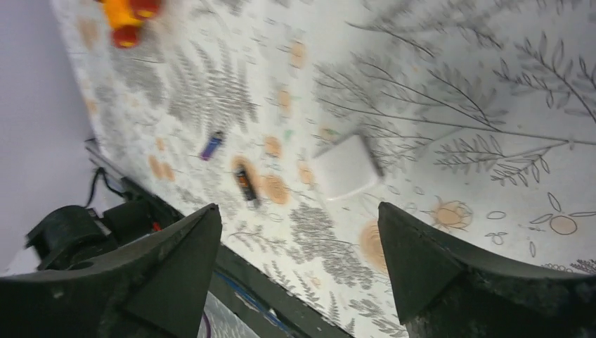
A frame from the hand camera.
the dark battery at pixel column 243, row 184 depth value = 288 mm
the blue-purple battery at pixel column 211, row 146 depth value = 304 mm
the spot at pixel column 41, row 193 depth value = 651 mm
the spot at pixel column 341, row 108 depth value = 190 mm
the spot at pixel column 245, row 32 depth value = 223 mm
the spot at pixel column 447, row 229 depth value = 172 mm
